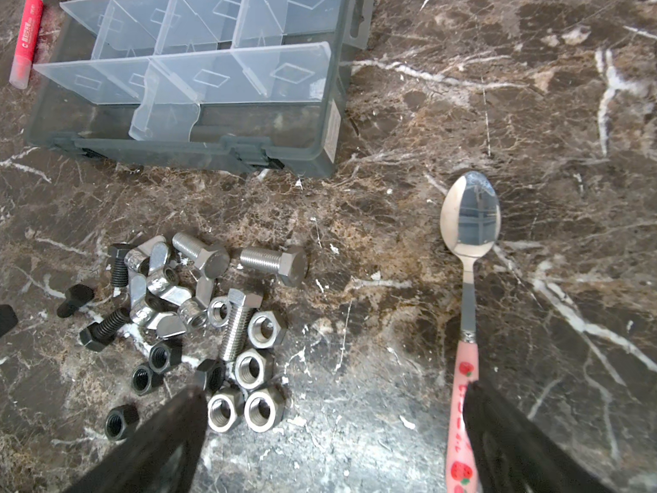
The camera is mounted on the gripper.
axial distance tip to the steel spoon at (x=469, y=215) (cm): 9.5
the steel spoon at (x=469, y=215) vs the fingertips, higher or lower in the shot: higher
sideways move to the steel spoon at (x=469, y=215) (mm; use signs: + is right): 80
